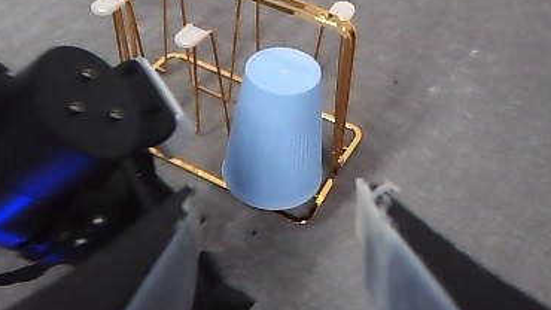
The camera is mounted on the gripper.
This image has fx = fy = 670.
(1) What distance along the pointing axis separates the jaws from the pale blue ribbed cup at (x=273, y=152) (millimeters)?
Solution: 331 millimeters in the pointing direction.
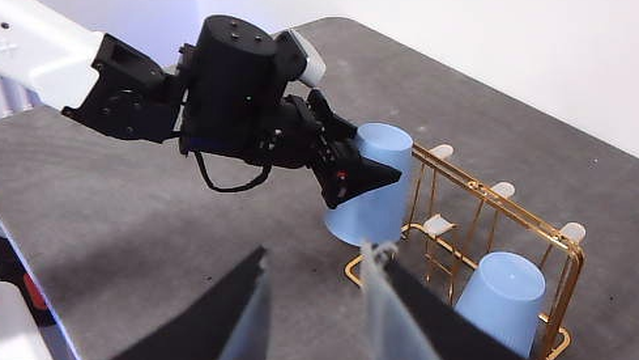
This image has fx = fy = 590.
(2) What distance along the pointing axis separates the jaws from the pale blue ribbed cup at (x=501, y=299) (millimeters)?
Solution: 300 millimeters in the pointing direction.
